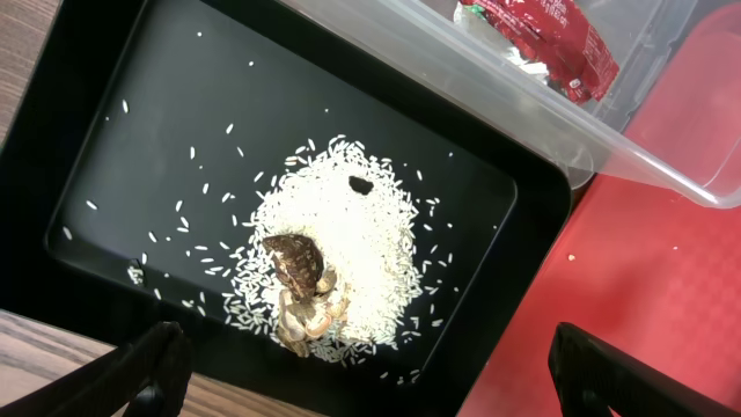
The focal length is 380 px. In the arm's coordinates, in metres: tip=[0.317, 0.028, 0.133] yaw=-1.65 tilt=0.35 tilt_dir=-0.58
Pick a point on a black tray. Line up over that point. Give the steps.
Black tray: at (86, 152)
Going straight down, the gripper lands at: (331, 231)
Error right in the picture ≈ -0.132 m
Error up in the picture ≈ 0.045 m
Picture right, in the arm's axes = (cos(yaw), sin(yaw)) = (cos(-1.65), sin(-1.65)) = (-0.079, -0.997)
Picture up, in the arm's axes = (-sin(yaw), cos(yaw)) = (0.997, -0.079)
Move = error right * picture right + error up * picture up = -0.132 * (-0.079, -0.997) + 0.045 * (0.997, -0.079) = (0.055, 0.128) m
Goal = tip + move = (0.317, 0.028) + (0.055, 0.128) = (0.372, 0.156) m
Length of the move = sqrt(0.055^2 + 0.128^2) = 0.139 m
Lined up before the move (within 0.02 m)? 0.139 >= 0.02, so no
